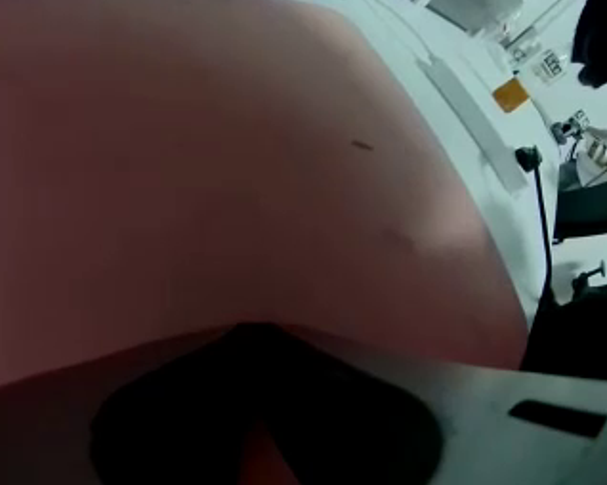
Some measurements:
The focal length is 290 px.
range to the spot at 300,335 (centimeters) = 12.9
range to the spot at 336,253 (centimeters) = 15.2
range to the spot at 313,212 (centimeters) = 15.2
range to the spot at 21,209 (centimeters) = 7.5
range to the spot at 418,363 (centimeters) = 16.9
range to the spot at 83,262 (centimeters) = 8.5
